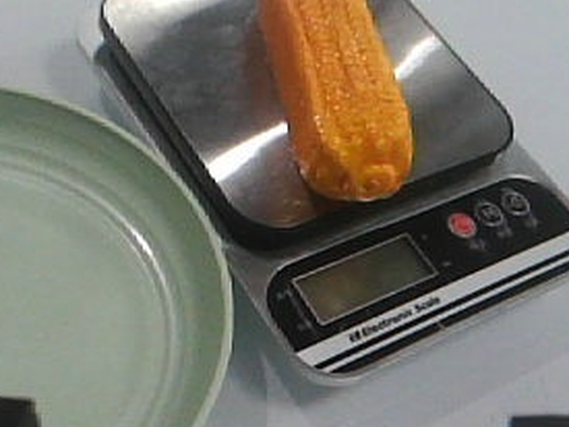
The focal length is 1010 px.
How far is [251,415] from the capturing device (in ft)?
1.181

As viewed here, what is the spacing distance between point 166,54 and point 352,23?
0.254 ft

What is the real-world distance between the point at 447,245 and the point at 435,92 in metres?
0.072

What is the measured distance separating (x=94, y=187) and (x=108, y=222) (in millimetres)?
16

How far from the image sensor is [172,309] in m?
0.365

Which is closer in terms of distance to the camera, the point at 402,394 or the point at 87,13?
the point at 402,394

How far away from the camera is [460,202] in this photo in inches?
16.11

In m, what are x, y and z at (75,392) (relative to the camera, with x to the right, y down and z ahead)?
(-0.071, 0.061, 0.345)

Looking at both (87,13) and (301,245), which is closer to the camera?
(301,245)

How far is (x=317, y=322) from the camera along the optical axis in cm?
36.0

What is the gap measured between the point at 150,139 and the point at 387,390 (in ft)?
0.438

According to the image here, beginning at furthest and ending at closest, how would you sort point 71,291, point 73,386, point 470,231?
1. point 470,231
2. point 71,291
3. point 73,386

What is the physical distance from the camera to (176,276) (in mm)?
371

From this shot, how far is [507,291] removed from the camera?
38.6 cm

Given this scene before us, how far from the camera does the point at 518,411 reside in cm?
38.3

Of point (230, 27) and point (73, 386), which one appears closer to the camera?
point (73, 386)

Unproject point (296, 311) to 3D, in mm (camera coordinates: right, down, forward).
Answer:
(4, 35, 361)

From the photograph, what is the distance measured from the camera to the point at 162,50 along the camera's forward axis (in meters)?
0.411

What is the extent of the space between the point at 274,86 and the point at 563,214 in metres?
0.130

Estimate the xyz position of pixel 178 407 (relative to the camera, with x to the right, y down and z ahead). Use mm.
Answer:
(-35, 65, 339)

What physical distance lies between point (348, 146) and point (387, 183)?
2.0 centimetres

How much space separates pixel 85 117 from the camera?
39.1cm

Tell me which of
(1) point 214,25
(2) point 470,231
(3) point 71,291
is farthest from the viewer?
(1) point 214,25
